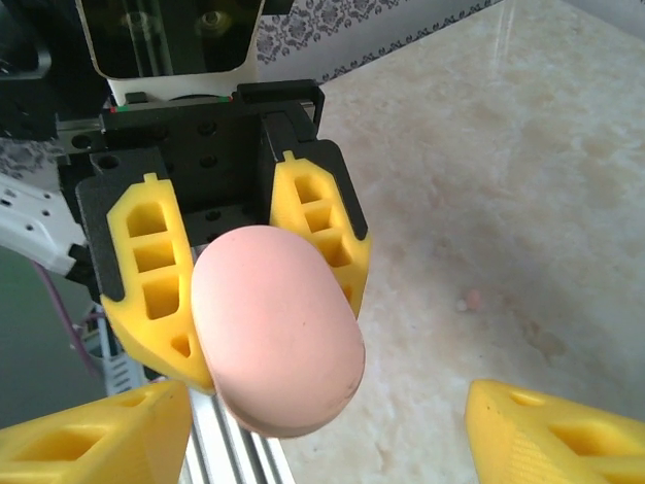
Query: i need the depth for the point at (321, 213)
Give it in centimetres.
Result: 13.9 cm
Query: Of the two, the point at (161, 210) and the point at (616, 116), which one is farther back?
Result: the point at (616, 116)
Query: Range to the point at (601, 141) in centimetres?
Result: 51.2 cm
